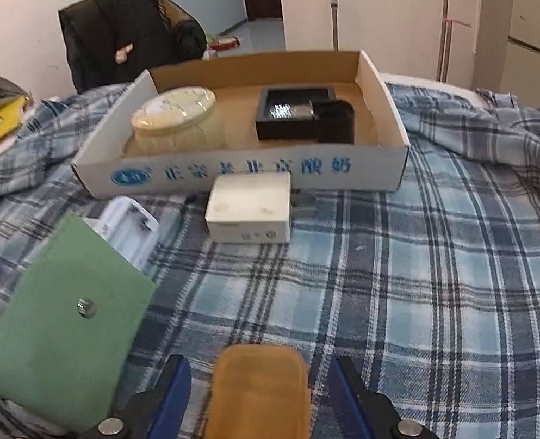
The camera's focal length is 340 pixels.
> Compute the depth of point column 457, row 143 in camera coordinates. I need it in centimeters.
roughly 25.8 centimeters
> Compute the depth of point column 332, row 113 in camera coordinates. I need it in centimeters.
roughly 23.2 centimeters
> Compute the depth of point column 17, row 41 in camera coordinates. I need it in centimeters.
roughly 122.5 centimeters
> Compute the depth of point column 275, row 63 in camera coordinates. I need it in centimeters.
roughly 33.4 centimeters
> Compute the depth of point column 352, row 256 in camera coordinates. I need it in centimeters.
roughly 18.7 centimeters
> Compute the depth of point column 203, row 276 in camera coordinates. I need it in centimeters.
roughly 18.6 centimeters
